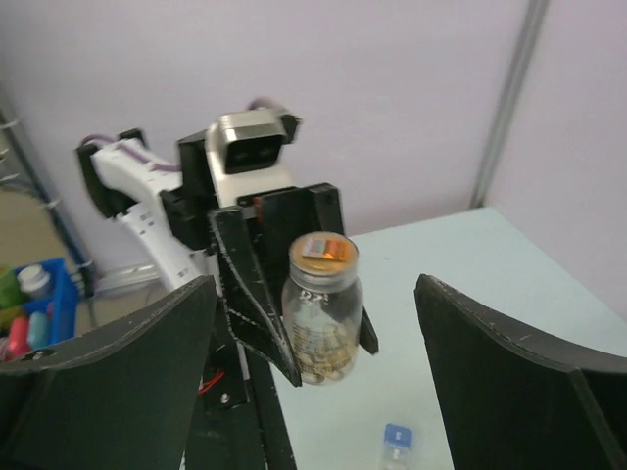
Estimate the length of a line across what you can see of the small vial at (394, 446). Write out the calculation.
Real span ≈ 3.9 cm
Endpoints: (384, 446), (410, 448)
Span in the image = √((410 - 384)² + (448 - 446)²) = 26 px
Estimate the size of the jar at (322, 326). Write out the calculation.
Real span ≈ 9.7 cm
Endpoints: (322, 232), (322, 384)
Span in the image = 384 - 232 = 152 px
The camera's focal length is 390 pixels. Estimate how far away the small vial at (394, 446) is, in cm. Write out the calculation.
Distance from the camera = focal length · real span / span in the image = 390 · 3.9 / 26 = 58.5 cm
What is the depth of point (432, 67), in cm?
81.8
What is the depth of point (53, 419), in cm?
5.9
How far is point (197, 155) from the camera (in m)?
0.320
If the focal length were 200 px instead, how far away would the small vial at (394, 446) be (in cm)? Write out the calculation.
Distance from the camera = focal length · real span / span in the image = 200 · 3.9 / 26 = 30.0 cm
